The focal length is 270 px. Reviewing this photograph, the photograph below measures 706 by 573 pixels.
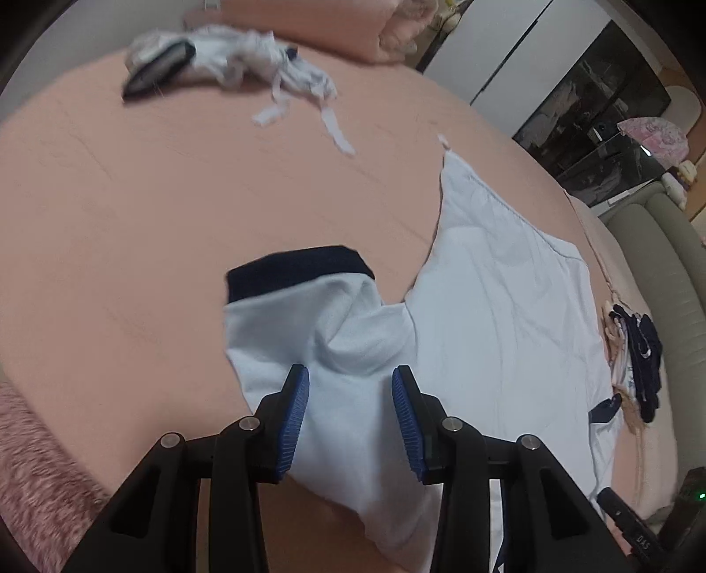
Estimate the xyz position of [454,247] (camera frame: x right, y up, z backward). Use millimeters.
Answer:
(100, 53, -247)

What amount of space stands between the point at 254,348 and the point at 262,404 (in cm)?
5.1

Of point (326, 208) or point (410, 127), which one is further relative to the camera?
point (410, 127)

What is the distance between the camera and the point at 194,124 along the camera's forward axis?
200 millimetres

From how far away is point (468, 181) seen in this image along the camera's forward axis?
14.41 inches

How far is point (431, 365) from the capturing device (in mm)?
169

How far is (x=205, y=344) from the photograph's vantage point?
5.04 inches

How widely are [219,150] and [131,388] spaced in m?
0.205

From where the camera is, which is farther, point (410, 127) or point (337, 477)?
point (410, 127)

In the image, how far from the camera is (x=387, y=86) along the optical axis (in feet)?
1.707

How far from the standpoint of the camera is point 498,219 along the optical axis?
0.339 meters

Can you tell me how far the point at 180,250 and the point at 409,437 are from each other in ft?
0.527

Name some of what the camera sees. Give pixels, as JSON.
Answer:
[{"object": "navy cuff", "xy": [296, 269]}]

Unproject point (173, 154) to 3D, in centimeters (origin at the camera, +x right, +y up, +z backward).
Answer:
(-15.4, 12.8, -17.4)

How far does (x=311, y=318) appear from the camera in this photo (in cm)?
12.9

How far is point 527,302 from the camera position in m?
0.273

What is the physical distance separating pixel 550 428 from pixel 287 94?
1.668 ft

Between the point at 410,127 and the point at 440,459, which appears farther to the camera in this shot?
the point at 410,127
